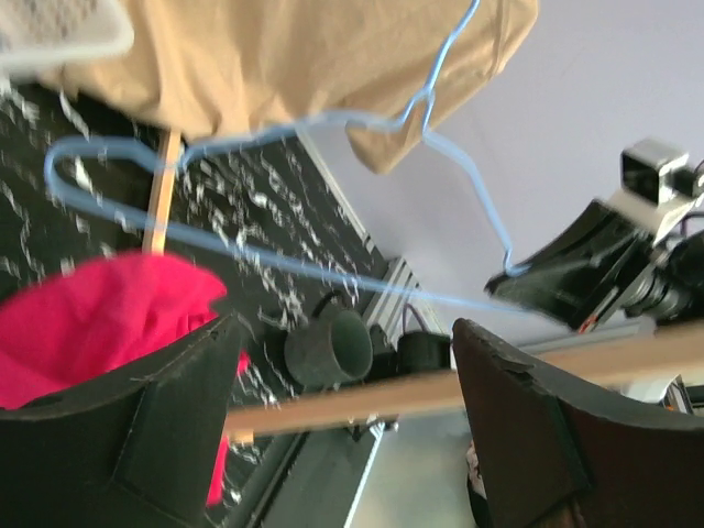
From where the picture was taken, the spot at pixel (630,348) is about 0.158 m away.
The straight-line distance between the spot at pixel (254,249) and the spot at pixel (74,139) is 0.238 m.
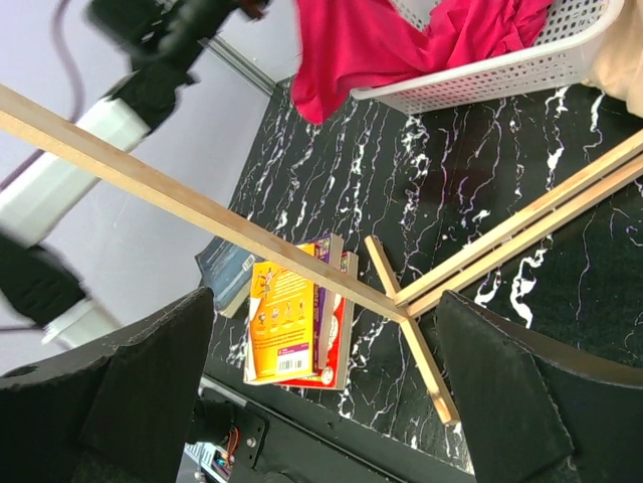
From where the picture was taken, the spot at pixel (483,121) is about 0.546 m away.
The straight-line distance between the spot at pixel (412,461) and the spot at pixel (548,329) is 0.207 m.
